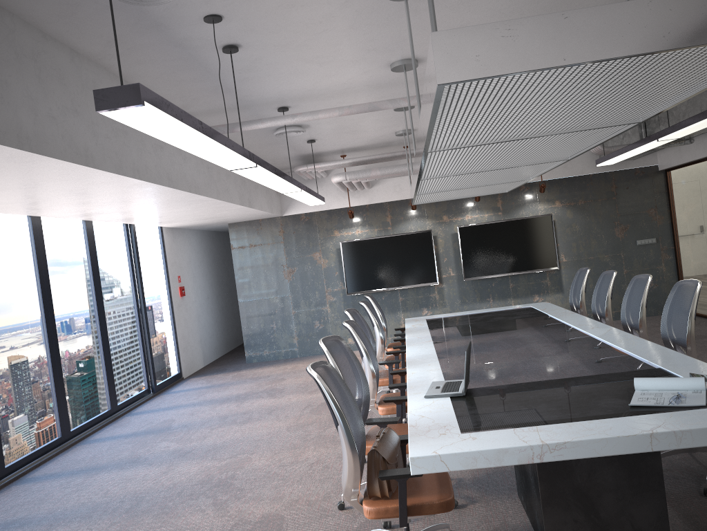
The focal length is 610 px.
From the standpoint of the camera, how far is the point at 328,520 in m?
4.04

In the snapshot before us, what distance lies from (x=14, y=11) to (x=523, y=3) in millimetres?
3326

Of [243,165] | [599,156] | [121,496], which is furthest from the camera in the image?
[599,156]

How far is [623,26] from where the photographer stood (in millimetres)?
2184

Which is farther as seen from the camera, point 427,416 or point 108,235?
point 108,235

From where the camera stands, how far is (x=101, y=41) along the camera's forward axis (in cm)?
411

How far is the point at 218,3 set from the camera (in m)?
3.77

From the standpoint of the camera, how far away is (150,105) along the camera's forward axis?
2642 mm

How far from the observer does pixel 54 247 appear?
7.14 m

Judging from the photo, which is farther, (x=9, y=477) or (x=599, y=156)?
(x=599, y=156)

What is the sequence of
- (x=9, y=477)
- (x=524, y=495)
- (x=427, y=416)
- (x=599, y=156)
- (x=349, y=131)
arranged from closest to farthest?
(x=427, y=416) < (x=524, y=495) < (x=9, y=477) < (x=349, y=131) < (x=599, y=156)

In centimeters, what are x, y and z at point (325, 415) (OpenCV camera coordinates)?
(-31, 164, 670)

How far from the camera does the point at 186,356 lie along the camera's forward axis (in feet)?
34.5

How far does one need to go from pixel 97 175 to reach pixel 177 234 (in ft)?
20.9

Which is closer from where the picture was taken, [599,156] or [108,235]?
[108,235]

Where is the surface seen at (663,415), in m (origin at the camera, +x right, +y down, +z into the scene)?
(1.51, 0.73, 2.97)

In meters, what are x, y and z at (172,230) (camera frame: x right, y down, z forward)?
(-3.14, -0.61, 10.64)

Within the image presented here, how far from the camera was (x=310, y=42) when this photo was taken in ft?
15.3

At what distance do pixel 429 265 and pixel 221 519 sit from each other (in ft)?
22.8

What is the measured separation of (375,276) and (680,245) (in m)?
5.10

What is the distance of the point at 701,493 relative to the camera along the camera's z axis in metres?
3.73

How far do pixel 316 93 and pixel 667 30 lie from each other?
170 inches

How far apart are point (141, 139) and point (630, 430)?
168 inches
